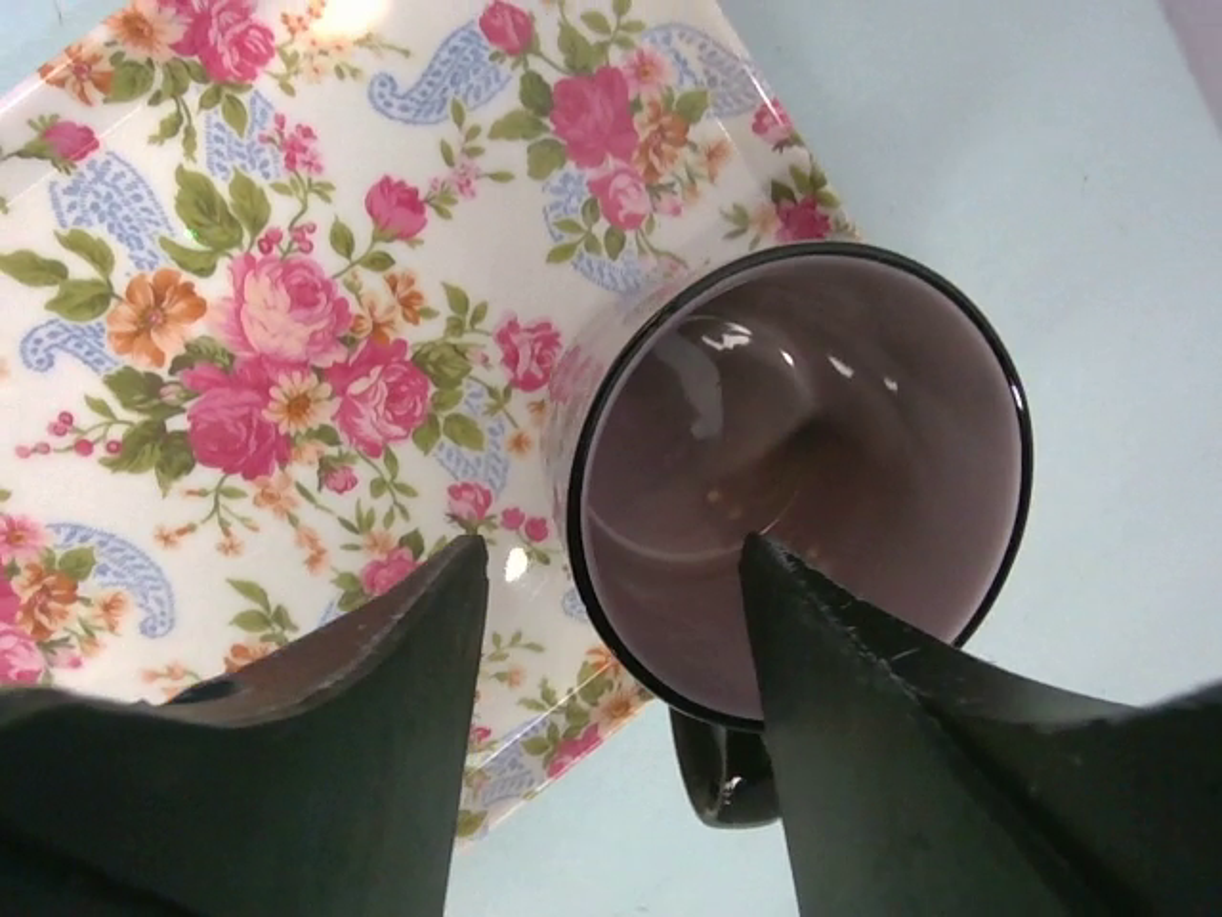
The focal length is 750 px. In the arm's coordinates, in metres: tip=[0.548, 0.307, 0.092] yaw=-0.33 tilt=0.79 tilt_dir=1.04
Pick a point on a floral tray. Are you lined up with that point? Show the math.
Floral tray: pixel (312, 237)
Spot straight below the gripper: (572, 494)
Offset right in the image ≈ -0.066 m
Offset up in the image ≈ 0.069 m
Image right, in the arm's axes = (cos(yaw), sin(yaw)) = (cos(-0.33), sin(-0.33)) = (0.946, -0.324)
Image up, in the arm's axes = (-sin(yaw), cos(yaw)) = (0.324, 0.946)
Move = offset right · image right + offset up · image up = -0.066 · (0.946, -0.324) + 0.069 · (0.324, 0.946) = (-0.040, 0.087) m
Goal = tip + move = (0.548, 0.307) + (-0.040, 0.087) = (0.508, 0.394) m
Length of the move = √((-0.040)² + 0.087²) = 0.096 m
Lined up (within 0.02 m)? 0.096 ≥ 0.02, so no
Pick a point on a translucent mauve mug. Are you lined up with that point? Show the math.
Translucent mauve mug: pixel (812, 396)
Spot straight below the gripper: (572, 494)
Offset right in the image ≈ 0.066 m
Offset up in the image ≈ 0.028 m
Image right, in the arm's axes = (cos(yaw), sin(yaw)) = (cos(-0.33), sin(-0.33)) = (0.946, -0.324)
Image up, in the arm's axes = (-sin(yaw), cos(yaw)) = (0.324, 0.946)
Move = offset right · image right + offset up · image up = 0.066 · (0.946, -0.324) + 0.028 · (0.324, 0.946) = (0.072, 0.005) m
Goal = tip + move = (0.548, 0.307) + (0.072, 0.005) = (0.620, 0.312) m
Length of the move = √(0.072² + 0.005²) = 0.072 m
Lined up (within 0.02 m)? 0.072 ≥ 0.02, so no
